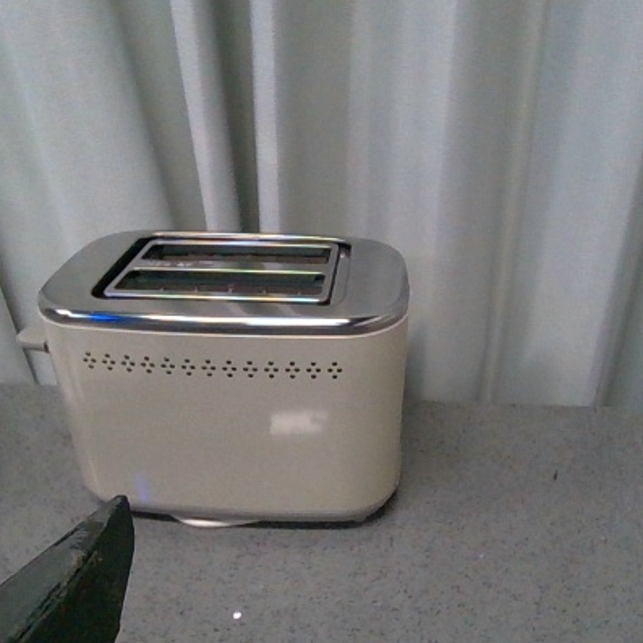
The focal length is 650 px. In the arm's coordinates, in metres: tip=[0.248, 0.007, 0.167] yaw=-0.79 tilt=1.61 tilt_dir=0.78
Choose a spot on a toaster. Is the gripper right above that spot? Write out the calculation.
Toaster: at (227, 394)
Where the gripper would land: below the image
Error right in the image ≈ -0.081 m
Error up in the image ≈ 0.288 m
Image right, in the arm's axes = (cos(yaw), sin(yaw)) = (cos(-0.79), sin(-0.79)) = (0.704, -0.710)
Image up, in the arm's axes = (-sin(yaw), cos(yaw)) = (0.710, 0.704)
Move = error right * image right + error up * image up = -0.081 * (0.704, -0.710) + 0.288 * (0.710, 0.704) = (0.147, 0.260) m
New position = tip + move = (0.248, 0.007) + (0.147, 0.260) = (0.395, 0.267) m
Distance to move = sqrt(0.147^2 + 0.260^2) = 0.299 m
Lined up (within 0.02 m)? 0.299 >= 0.02, so no
